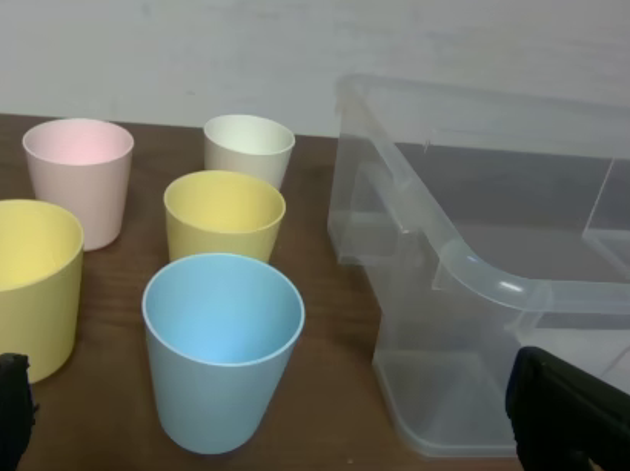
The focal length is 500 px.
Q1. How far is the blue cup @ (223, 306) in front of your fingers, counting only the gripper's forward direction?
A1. 15.2 centimetres.

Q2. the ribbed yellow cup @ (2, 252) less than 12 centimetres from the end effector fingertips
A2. No.

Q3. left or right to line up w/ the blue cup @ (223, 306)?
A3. Left.

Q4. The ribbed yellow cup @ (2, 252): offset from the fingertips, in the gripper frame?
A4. Left by 15.1 centimetres, down by 8.3 centimetres, forward by 17.6 centimetres.

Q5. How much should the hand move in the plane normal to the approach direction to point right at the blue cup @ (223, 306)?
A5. Left by 2.0 centimetres, down by 10.2 centimetres.

